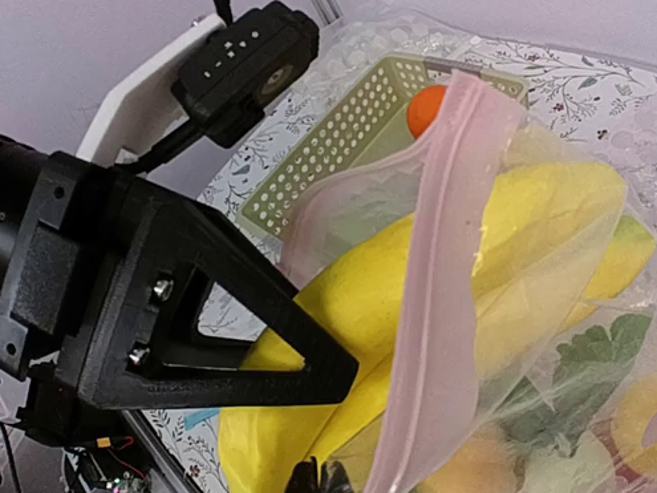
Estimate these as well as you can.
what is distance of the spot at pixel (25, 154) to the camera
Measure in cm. 13.8 cm
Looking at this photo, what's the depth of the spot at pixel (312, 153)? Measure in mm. 527 mm
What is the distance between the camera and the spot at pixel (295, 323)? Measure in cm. 12.8 cm
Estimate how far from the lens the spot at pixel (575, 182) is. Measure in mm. 133 mm
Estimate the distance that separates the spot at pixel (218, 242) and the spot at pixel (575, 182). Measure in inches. 4.5 in
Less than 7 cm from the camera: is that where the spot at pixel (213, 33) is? no
